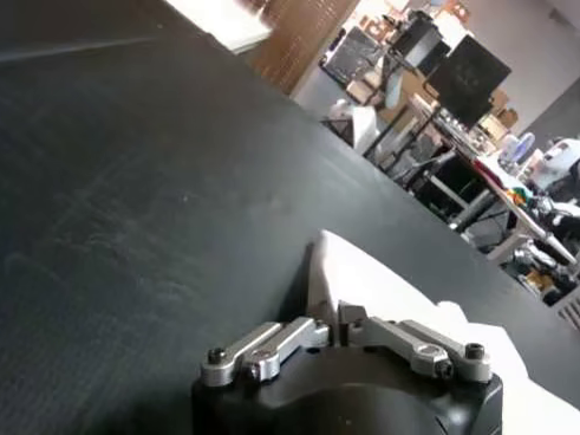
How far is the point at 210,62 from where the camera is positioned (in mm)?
479

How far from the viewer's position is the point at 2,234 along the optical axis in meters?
0.168

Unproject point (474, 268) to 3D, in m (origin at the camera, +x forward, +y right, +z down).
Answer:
(0.552, 0.272, 0.076)

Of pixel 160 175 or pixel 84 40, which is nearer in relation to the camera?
pixel 160 175

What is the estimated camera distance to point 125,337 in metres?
0.168

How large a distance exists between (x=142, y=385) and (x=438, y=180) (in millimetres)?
4149

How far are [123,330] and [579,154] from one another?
3130 mm

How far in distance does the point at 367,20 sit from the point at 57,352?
21.925 ft

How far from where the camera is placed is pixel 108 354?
0.521 ft

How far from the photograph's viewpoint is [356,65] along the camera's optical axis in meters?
5.981

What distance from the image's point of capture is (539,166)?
2.648 m

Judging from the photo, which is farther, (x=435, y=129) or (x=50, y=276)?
(x=435, y=129)

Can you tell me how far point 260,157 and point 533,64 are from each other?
7.403 meters

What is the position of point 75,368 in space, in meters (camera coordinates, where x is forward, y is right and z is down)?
(0.148, -0.079, 0.055)

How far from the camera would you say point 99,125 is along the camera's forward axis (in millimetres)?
260

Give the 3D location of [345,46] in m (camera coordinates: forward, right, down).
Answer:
(5.985, 0.870, -2.651)

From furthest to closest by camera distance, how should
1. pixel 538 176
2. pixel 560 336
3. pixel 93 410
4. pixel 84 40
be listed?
1. pixel 538 176
2. pixel 560 336
3. pixel 84 40
4. pixel 93 410

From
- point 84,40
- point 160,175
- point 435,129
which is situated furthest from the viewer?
point 435,129

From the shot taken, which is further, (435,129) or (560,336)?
(435,129)

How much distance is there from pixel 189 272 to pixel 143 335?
0.048 metres

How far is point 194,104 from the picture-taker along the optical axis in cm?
36.8

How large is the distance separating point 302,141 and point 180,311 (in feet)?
1.067

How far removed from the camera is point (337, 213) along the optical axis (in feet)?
1.293
